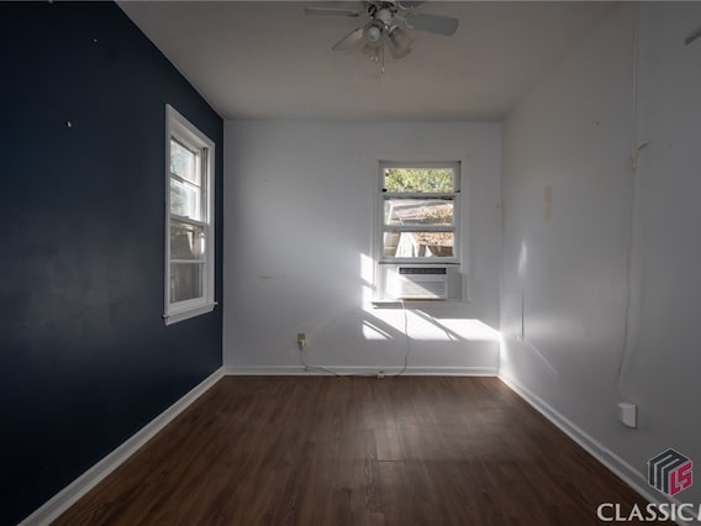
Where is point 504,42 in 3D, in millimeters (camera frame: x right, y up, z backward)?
(994, 1421, -2259)

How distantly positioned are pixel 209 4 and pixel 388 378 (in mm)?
3183

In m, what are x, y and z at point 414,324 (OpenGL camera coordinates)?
(0.65, -0.62, -3.57)

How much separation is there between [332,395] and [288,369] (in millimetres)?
731

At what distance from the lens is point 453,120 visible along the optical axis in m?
3.52

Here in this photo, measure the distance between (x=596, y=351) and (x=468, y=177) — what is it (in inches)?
81.1

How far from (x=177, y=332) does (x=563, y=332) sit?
2769 millimetres

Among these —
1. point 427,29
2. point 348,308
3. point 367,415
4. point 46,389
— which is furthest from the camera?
point 348,308

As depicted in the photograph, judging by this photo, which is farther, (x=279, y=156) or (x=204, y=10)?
(x=279, y=156)

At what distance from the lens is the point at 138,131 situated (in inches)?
85.9

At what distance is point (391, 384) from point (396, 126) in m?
2.54

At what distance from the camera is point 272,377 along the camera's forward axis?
11.4ft

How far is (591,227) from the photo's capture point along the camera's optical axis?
2.12 meters

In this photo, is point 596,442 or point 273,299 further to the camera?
point 273,299

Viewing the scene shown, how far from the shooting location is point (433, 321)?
357 cm

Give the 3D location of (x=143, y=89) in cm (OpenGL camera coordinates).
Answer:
(-130, 109, -223)

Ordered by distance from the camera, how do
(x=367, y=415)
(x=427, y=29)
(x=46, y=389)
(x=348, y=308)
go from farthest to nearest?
(x=348, y=308)
(x=367, y=415)
(x=427, y=29)
(x=46, y=389)

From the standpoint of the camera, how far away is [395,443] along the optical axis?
86.5 inches

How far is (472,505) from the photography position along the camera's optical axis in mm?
1636

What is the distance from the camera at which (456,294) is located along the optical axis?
3525mm

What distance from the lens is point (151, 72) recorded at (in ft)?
7.57

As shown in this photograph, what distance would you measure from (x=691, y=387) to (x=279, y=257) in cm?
308

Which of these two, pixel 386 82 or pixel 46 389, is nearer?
pixel 46 389
